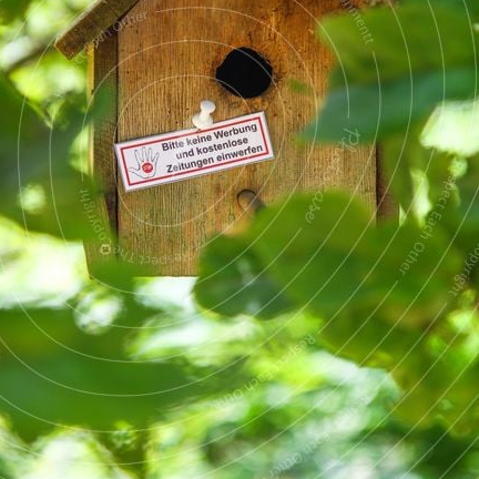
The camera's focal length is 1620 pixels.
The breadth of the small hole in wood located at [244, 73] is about 3.0 cm.
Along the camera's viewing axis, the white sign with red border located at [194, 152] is 88.3 cm out.
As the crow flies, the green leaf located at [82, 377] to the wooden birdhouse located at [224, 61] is 32.2 cm.
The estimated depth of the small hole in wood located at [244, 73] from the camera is 89.4 cm.
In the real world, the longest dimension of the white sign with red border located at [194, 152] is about 8.3 cm.
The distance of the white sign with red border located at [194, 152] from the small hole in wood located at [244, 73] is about 5.3 cm.
